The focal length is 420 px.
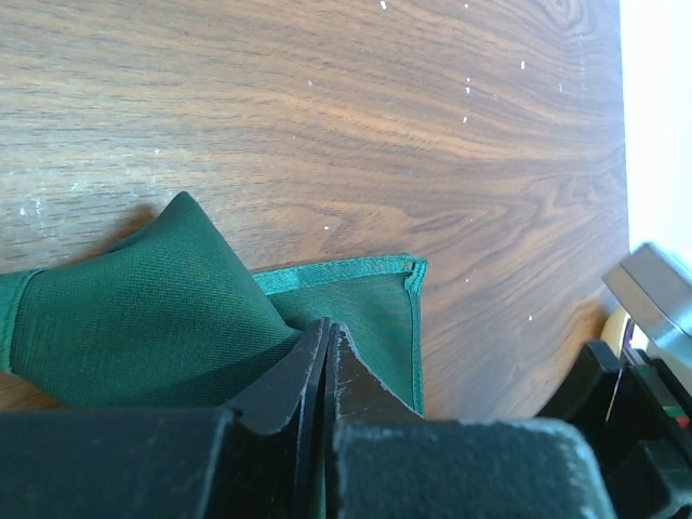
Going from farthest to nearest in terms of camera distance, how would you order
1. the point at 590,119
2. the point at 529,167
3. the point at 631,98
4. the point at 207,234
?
the point at 631,98 > the point at 590,119 > the point at 529,167 > the point at 207,234

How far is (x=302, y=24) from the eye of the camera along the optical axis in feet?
0.541

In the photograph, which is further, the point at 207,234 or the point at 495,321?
the point at 495,321

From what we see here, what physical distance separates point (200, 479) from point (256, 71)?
0.485 feet

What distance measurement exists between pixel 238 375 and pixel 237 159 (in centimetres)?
7.2

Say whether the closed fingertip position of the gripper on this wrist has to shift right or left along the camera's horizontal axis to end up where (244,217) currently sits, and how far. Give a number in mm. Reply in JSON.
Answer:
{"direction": "left", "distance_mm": 30}

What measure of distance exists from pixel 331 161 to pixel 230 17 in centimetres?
6.3

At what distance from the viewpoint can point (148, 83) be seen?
12.4 centimetres

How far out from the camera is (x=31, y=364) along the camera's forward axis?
9.7cm

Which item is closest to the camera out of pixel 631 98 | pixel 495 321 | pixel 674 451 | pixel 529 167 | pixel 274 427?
pixel 274 427

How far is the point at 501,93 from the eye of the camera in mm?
291

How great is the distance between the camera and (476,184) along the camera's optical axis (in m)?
0.266

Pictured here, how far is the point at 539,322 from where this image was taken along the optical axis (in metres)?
0.342

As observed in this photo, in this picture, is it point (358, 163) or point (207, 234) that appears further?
point (358, 163)

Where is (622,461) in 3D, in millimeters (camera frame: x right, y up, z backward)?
(108, -79, -167)

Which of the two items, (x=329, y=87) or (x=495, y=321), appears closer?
(x=329, y=87)

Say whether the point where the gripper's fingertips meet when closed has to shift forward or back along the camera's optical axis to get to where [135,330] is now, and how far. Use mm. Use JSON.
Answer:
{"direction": "back", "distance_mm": 39}

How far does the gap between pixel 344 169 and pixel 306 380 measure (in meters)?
0.112

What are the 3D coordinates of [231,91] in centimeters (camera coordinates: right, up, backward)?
(-4.1, 5.9, -14.3)

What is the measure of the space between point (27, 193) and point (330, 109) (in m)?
0.112

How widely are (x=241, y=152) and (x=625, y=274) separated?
0.150 meters

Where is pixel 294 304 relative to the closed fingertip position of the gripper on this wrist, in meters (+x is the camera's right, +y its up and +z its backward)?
(-0.014, 0.009, -0.010)

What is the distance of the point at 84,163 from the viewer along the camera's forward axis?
0.368 ft

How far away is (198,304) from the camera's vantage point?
117 millimetres

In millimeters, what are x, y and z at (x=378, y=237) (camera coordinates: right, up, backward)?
(12, 12, -199)

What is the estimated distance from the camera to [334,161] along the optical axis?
17.8 centimetres

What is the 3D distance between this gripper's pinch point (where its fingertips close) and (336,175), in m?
0.069
